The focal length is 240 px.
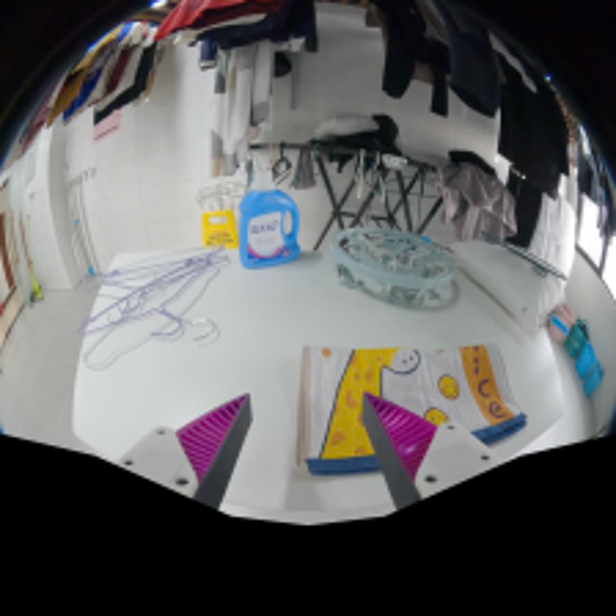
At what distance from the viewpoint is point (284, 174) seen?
105.0cm

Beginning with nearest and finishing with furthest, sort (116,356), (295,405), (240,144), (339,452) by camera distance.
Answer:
(339,452)
(295,405)
(116,356)
(240,144)

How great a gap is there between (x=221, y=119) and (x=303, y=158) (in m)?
0.530

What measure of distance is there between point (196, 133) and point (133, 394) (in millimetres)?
1713

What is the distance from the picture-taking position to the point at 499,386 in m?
0.285

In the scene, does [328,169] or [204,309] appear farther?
[328,169]

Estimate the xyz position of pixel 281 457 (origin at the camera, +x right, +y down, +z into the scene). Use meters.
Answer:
(-0.030, 0.169, 0.230)

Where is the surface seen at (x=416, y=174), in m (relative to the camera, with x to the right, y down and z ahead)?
(0.558, -0.682, 1.011)

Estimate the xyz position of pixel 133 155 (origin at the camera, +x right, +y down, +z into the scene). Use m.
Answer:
(-1.380, -1.197, 1.185)

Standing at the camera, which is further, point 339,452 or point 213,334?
point 213,334

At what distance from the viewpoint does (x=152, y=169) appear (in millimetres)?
1303

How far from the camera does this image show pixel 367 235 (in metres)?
0.642

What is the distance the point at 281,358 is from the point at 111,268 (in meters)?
0.656

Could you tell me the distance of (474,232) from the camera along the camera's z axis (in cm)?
100.8

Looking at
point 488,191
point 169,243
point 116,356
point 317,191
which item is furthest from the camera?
point 169,243

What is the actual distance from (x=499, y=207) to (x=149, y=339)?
1.529m

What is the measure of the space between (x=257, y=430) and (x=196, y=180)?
5.705 ft

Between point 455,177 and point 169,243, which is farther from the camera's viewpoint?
point 169,243

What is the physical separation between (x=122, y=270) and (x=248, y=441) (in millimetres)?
631

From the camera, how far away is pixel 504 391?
27.6 centimetres

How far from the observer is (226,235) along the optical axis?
145.8cm

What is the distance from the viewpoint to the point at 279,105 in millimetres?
1094

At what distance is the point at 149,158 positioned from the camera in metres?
1.241
